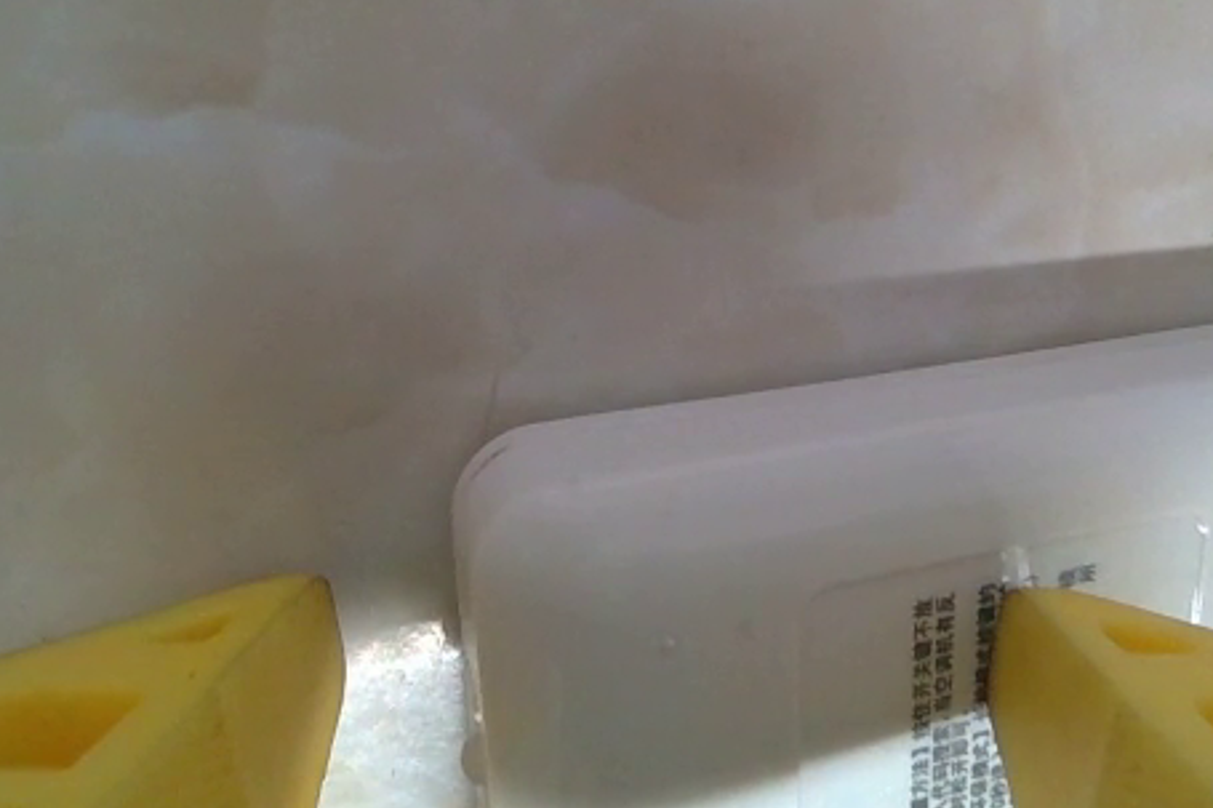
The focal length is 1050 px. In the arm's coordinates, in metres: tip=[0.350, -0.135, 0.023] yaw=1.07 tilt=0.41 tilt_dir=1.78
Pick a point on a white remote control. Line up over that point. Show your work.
White remote control: at (891, 537)
Where the gripper would land: (668, 634)
Offset right in the picture ≈ 0.017 m
Offset up in the picture ≈ 0.011 m
Picture right, in the arm's axes = (cos(yaw), sin(yaw)) = (cos(1.07), sin(1.07)) = (0.480, 0.877)
Picture up, in the arm's axes = (-sin(yaw), cos(yaw)) = (-0.877, 0.480)
Move = offset right × picture right + offset up × picture up = 0.017 × (0.480, 0.877) + 0.011 × (-0.877, 0.480) = (-0.001, 0.020) m
Target = tip + move = (0.350, -0.135) + (-0.001, 0.020) = (0.349, -0.115) m
Distance to move = √((-0.001)² + 0.020²) = 0.02002 m
Lined up to begin with (within 0.02 m)? 0.02002 ≥ 0.02, so no
